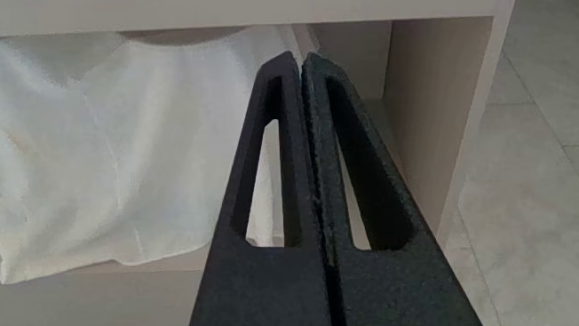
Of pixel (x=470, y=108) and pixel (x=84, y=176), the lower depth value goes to pixel (x=470, y=108).
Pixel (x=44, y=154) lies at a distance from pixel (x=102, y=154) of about eight centimetres.
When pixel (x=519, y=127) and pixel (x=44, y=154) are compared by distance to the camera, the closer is pixel (x=44, y=154).
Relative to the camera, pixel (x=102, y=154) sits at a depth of seventy-three centimetres.
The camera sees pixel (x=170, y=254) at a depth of eighty-one centimetres.
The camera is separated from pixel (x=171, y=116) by seventy centimetres.
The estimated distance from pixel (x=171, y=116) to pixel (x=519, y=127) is one hundred twelve centimetres.
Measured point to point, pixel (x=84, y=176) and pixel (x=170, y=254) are sixteen centimetres apart.
